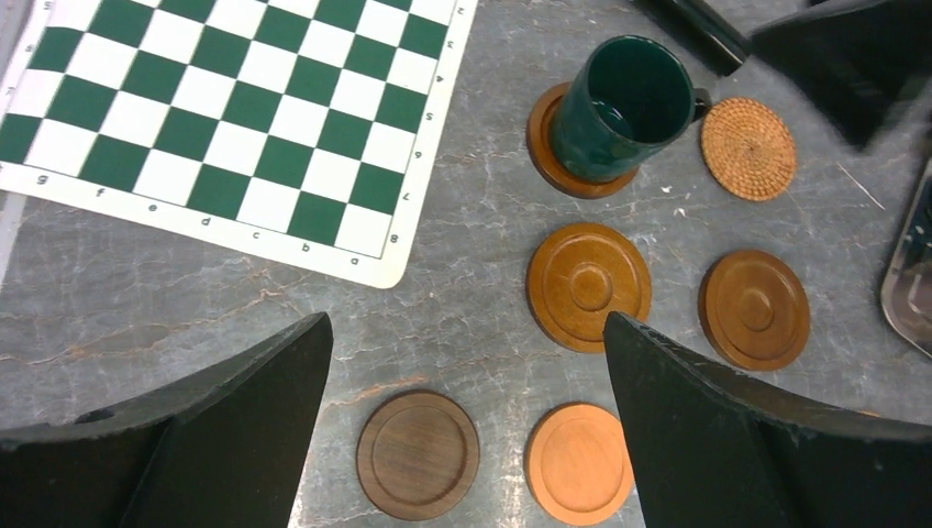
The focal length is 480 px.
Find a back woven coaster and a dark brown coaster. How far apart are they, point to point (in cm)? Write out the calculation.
Back woven coaster: pixel (749, 145), depth ~ 46.4 cm
Dark brown coaster: pixel (419, 440), depth ~ 34.6 cm
Offset across the image ~ 39.5 cm
Depth offset = 46.4 - 34.6 = 11.8 cm
Straight-line distance = sqrt(offset across the image**2 + depth offset**2) = sqrt(39.5**2 + 11.8**2) = 41.2 cm
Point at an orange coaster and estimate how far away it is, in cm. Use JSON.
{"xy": [587, 272], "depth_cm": 39.9}
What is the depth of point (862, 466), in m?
0.052
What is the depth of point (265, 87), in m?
0.378
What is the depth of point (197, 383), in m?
0.090
